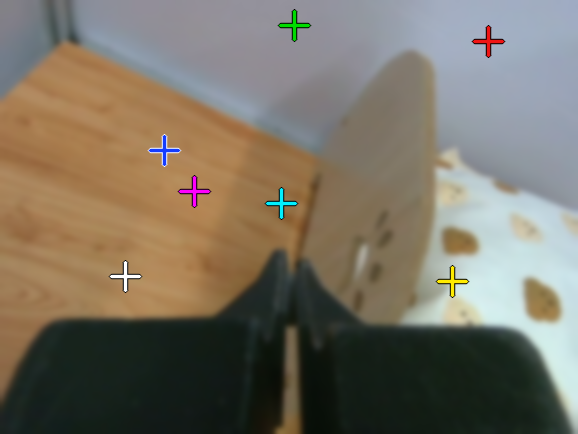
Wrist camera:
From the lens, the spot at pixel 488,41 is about 42.5 cm away.
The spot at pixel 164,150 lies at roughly 46.9 cm from the camera.
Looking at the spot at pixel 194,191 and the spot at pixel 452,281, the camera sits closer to the spot at pixel 452,281.
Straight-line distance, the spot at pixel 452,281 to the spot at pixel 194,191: 32.2 cm.
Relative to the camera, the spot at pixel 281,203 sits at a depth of 50.4 cm.
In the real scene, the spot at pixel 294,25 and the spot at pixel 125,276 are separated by 36.7 cm, point to point.
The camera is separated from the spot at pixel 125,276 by 37.6 cm.
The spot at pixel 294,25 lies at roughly 45.2 cm from the camera.
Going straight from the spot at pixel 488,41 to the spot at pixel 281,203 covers 33.1 cm.
